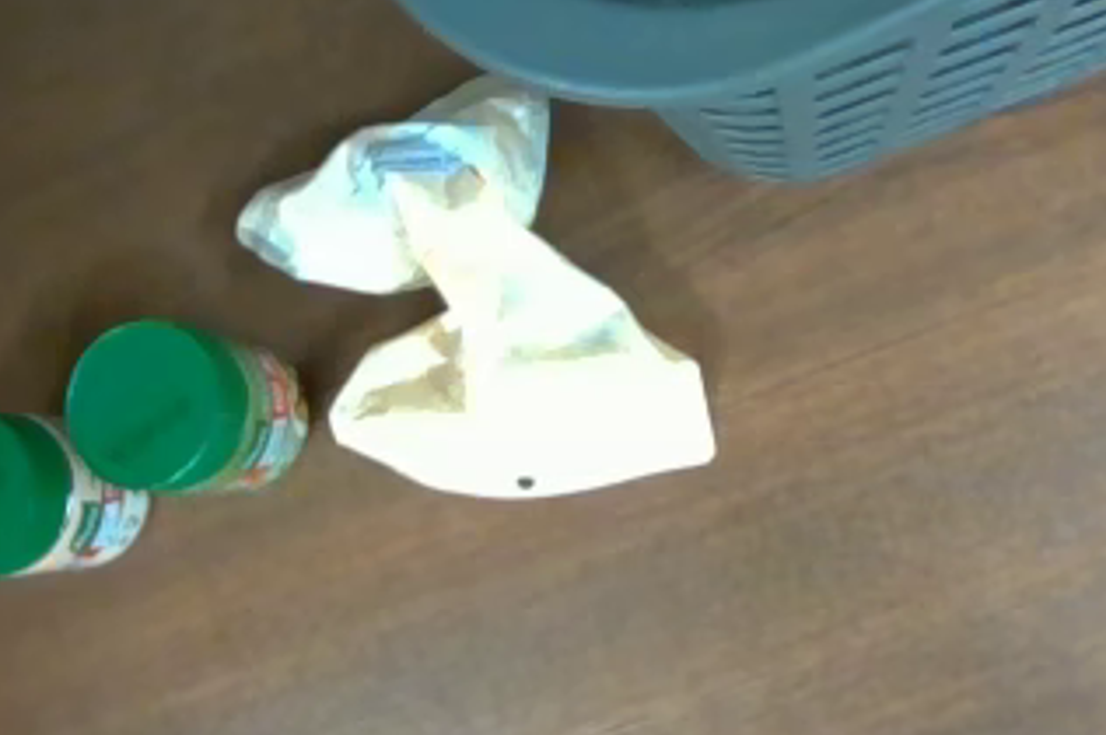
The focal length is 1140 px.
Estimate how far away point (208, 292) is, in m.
0.529
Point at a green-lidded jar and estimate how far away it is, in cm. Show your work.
Pixel: (187, 414)
Edge pixels: (72, 388), (305, 435)
Size in the image = √((305 − 72)² + (435 − 388)²) = 238 px
True size ≈ 9.5 cm
Depth = focal length × true size ÷ size in the image = 1140 × 9.5 ÷ 238 = 45.5 cm
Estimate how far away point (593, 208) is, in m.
0.494
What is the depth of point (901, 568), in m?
0.449
